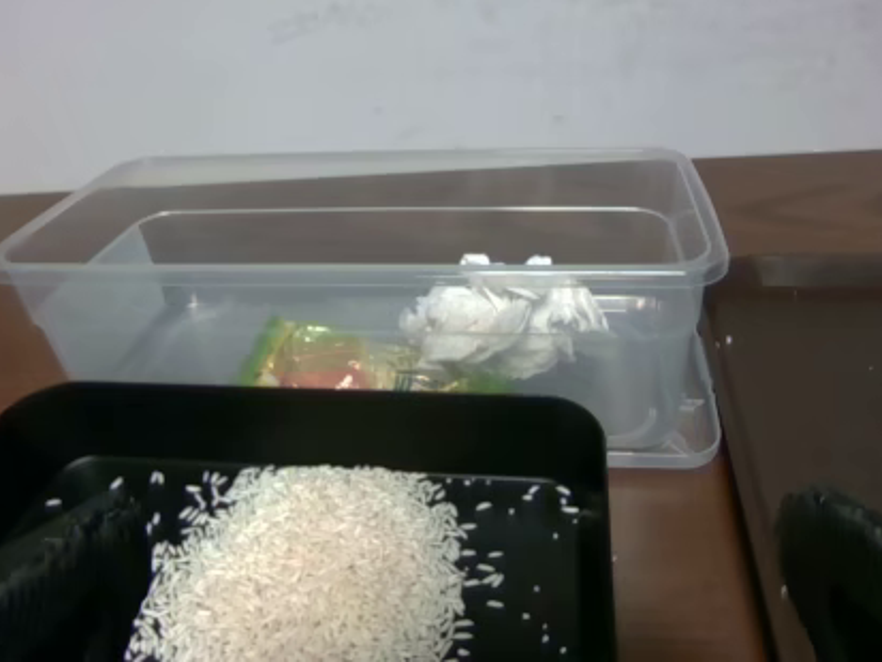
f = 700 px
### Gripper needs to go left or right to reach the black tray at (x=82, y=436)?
Left.

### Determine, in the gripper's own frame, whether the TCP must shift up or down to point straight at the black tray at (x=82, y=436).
Down.

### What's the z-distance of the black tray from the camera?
33.8 centimetres.

